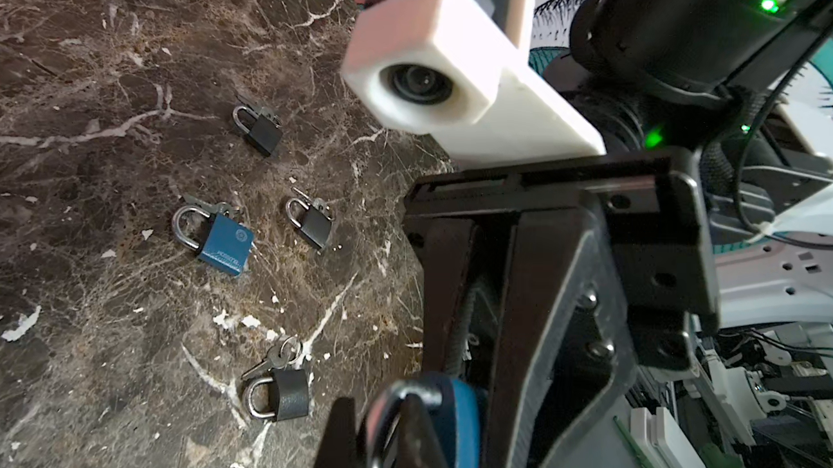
**Question:** Give me the range from the camera to the small silver key at (283, 355).
Options: 9 cm | 18 cm | 35 cm
**Answer:** 35 cm

**Question:** Which is further off, the dark padlock at (262, 133) or the smaller blue padlock at (228, 245)?
Options: the smaller blue padlock | the dark padlock
**Answer:** the dark padlock

**Question:** How long does the smaller blue padlock at (228, 245) measure from end to end?
Options: 12 cm | 6 cm
**Answer:** 6 cm

**Question:** Compute the norm of the vector from the smaller blue padlock at (228, 245) to the small silver key at (283, 355).
Options: 9 cm | 19 cm
**Answer:** 9 cm

